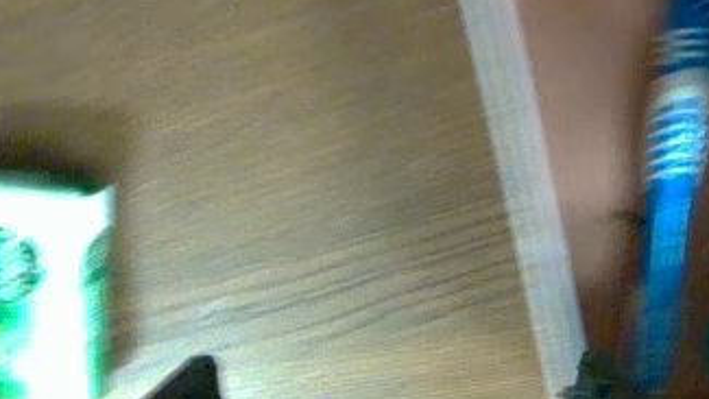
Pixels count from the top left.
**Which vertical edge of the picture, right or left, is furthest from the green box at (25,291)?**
right

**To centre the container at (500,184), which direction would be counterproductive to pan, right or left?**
left

